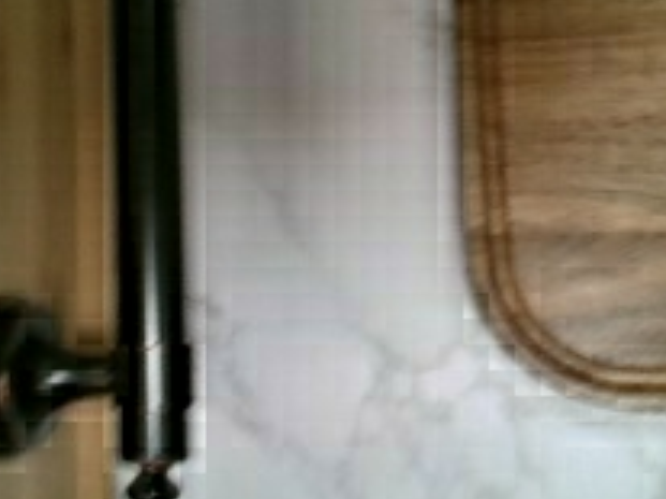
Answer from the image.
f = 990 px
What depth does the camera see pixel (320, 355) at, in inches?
~15.2 in.
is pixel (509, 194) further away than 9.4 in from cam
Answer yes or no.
Yes.
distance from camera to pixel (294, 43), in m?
~0.389 m.
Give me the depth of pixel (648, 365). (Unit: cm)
~35.5 cm.
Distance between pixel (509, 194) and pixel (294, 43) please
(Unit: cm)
~10.4 cm.
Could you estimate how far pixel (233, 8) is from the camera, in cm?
~39.3 cm.
